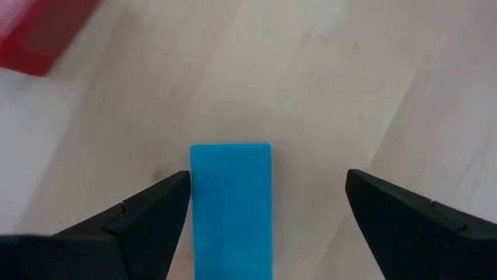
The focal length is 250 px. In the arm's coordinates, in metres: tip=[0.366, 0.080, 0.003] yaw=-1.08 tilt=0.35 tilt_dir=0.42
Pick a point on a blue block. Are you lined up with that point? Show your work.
Blue block: pixel (231, 166)
Spot straight below the gripper: (271, 182)
Gap right in the image ≈ -0.018 m
Gap up in the image ≈ 0.007 m
Image right, in the arm's axes = (cos(yaw), sin(yaw)) = (cos(-1.08), sin(-1.08)) = (0.471, -0.882)
Image up, in the arm's axes = (-sin(yaw), cos(yaw)) = (0.882, 0.471)
Move = gap right · image right + gap up · image up = -0.018 · (0.471, -0.882) + 0.007 · (0.882, 0.471) = (-0.002, 0.019) m
Target = tip + move = (0.366, 0.080) + (-0.002, 0.019) = (0.364, 0.099) m
Distance to move = √((-0.002)² + 0.019²) = 0.019 m
Lined up (within 0.02 m)? 0.019 < 0.02, so yes
